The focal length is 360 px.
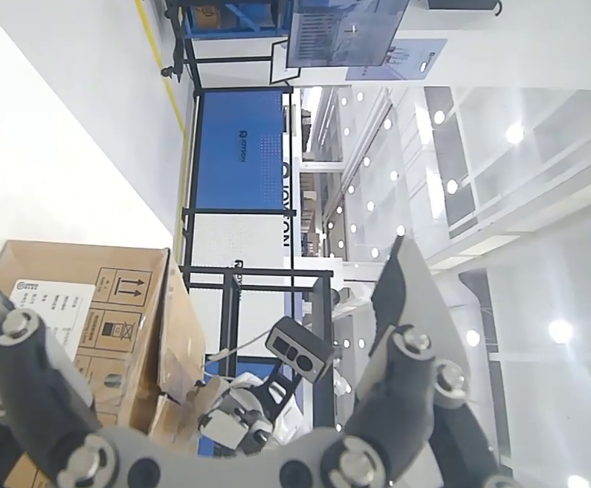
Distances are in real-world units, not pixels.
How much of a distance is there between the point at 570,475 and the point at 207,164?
5.841 m

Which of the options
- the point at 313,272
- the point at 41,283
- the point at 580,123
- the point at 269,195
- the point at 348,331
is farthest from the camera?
the point at 348,331

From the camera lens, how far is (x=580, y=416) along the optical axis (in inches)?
196.12

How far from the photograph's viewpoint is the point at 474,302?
618.6 centimetres

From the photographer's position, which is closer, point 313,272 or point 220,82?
point 313,272

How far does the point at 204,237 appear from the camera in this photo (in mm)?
3472

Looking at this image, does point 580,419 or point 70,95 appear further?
point 580,419

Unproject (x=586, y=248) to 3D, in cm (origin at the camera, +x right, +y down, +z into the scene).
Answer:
(381.9, 4.6, 529.1)

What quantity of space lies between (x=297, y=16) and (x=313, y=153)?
3.602m

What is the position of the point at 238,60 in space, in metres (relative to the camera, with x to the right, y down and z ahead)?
(-0.540, -1.799, 3.355)

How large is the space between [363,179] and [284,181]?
3.170 meters

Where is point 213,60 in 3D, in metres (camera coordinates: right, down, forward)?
(-0.787, -1.820, 3.348)

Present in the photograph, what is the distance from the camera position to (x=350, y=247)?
21.003 ft

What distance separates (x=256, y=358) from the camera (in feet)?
10.673

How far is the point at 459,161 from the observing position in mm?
5888

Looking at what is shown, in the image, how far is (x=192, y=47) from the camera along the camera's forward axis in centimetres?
329.7

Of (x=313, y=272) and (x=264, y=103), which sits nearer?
(x=313, y=272)

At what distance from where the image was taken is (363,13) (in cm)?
254.4

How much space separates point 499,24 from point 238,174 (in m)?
2.803

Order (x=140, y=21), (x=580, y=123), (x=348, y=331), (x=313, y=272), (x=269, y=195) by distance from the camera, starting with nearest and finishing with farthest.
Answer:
(x=313, y=272)
(x=140, y=21)
(x=269, y=195)
(x=580, y=123)
(x=348, y=331)

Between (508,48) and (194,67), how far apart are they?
3.090 m

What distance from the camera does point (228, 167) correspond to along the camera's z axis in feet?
12.046

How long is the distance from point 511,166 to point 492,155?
1.064 ft
